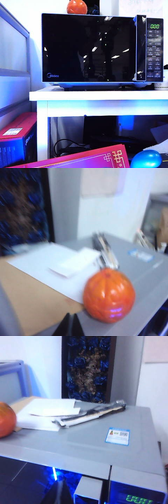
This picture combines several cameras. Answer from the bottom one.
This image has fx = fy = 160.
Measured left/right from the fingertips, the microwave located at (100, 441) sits six centimetres right.
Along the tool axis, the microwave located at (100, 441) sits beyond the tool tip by nineteen centimetres.
